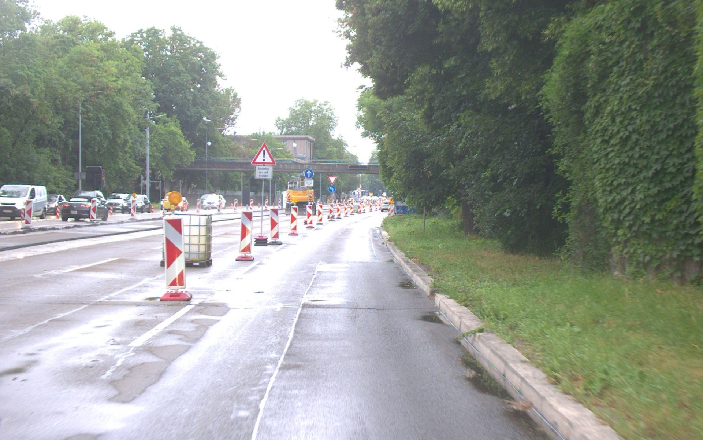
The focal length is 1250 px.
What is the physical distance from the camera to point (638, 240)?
1897 cm

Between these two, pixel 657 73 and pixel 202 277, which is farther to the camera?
pixel 202 277

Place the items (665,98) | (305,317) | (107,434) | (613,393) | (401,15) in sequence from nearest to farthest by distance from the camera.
(107,434) → (613,393) → (305,317) → (665,98) → (401,15)

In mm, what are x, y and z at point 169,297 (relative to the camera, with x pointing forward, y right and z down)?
(18316, -2623, 1188)

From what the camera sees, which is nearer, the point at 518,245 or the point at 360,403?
the point at 360,403

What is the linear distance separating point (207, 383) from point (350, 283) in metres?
11.4

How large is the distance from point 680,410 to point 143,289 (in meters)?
13.4

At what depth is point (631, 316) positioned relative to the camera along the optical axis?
1330 cm

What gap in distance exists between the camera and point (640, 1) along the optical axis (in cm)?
1841

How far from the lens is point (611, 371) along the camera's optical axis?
919cm

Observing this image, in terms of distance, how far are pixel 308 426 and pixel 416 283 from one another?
44.0ft

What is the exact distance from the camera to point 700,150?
57.9 ft

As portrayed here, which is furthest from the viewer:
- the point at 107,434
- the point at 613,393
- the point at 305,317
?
the point at 305,317

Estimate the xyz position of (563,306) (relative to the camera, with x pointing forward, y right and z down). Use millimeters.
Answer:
(14654, 2508, 1053)

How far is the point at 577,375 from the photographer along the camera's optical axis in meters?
8.92

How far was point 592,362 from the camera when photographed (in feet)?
31.0

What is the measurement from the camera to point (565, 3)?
76.3 feet

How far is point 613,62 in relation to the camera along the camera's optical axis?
19.0 meters

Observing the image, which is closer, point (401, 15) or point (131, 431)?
point (131, 431)

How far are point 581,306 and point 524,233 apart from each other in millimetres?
13135

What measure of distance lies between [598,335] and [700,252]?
686 cm

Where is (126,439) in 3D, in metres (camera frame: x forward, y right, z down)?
(7.90, -1.40, 1.40)

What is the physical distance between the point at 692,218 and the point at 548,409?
960 centimetres
